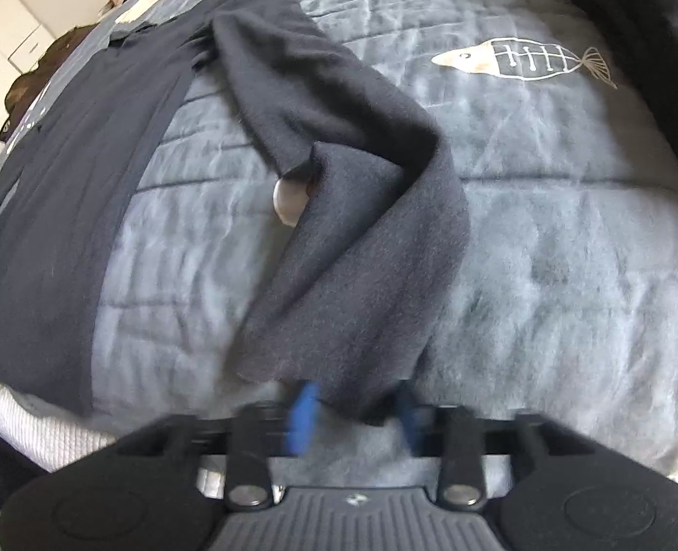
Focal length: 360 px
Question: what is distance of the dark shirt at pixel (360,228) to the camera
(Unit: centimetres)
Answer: It's 17.3 centimetres away.

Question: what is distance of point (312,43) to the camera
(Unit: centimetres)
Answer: It's 25.1 centimetres away.

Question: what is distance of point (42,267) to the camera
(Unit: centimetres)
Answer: It's 25.8 centimetres away.

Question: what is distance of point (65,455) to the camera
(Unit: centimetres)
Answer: It's 22.1 centimetres away.

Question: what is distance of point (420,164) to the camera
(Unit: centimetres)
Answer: It's 17.5 centimetres away.

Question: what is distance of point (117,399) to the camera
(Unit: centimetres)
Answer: It's 19.8 centimetres away.

